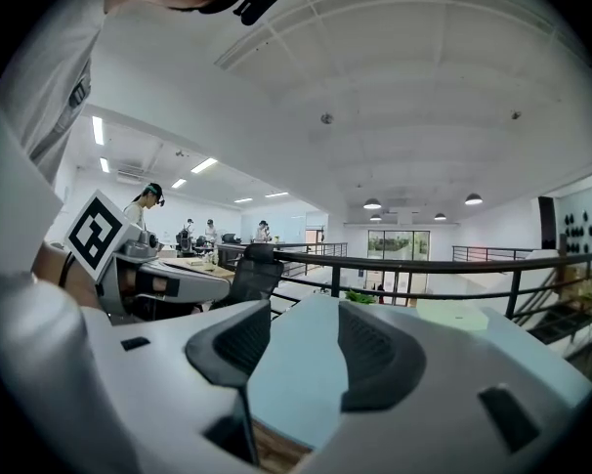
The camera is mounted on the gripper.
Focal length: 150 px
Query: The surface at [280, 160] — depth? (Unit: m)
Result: About 2.704 m
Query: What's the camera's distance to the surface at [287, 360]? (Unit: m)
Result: About 0.396 m
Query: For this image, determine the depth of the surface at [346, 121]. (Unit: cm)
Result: About 252.1 cm
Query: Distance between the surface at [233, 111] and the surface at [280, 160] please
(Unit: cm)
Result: About 125.2 cm
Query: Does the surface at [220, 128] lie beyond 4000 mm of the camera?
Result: No
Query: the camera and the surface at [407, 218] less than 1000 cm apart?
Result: Yes
